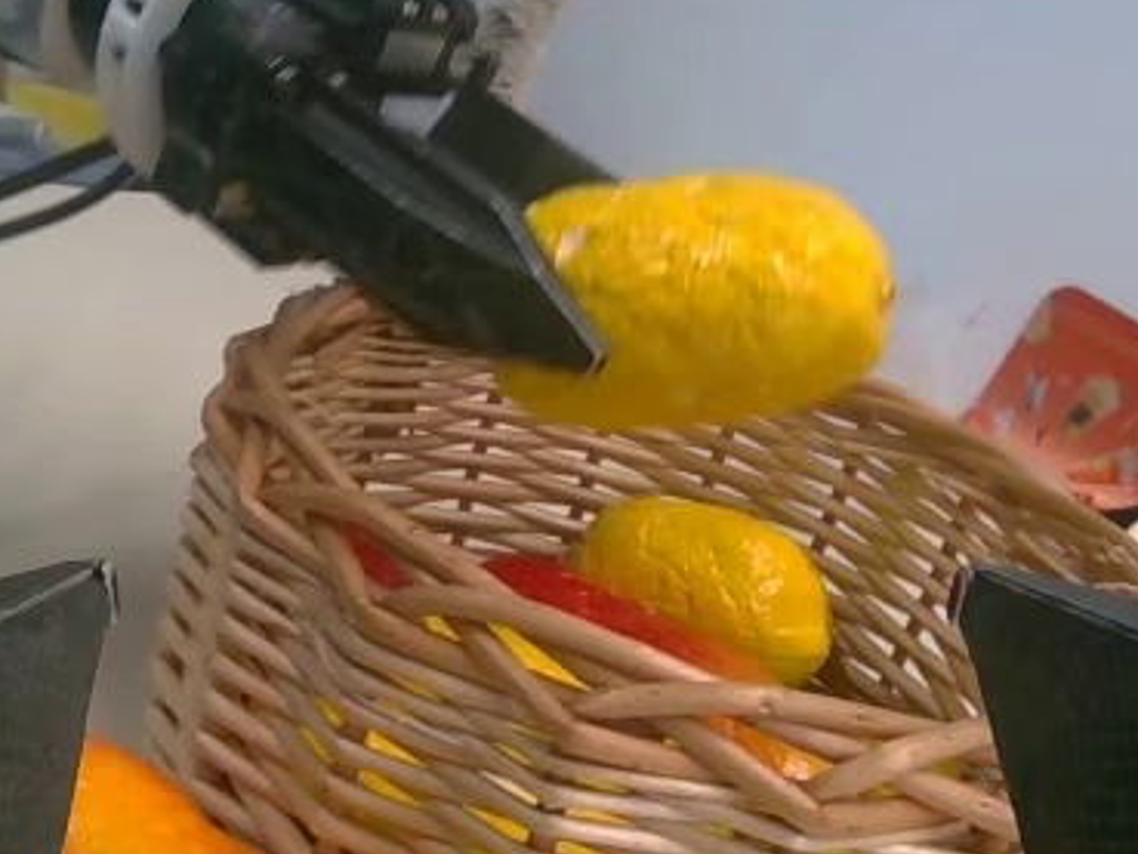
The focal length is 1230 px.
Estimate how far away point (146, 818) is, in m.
0.182
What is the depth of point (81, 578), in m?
0.095
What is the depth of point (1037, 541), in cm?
29.1
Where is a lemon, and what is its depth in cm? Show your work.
Position in the image: (741, 291)
Opposite edges: (686, 175), (700, 425)
Size in the image = √((700 − 686)² + (425 − 175)²) = 250 px
Physical size ≈ 4.2 cm
Depth = focal length × physical size ÷ size in the image = 1230 × 4.2 ÷ 250 = 20.7 cm
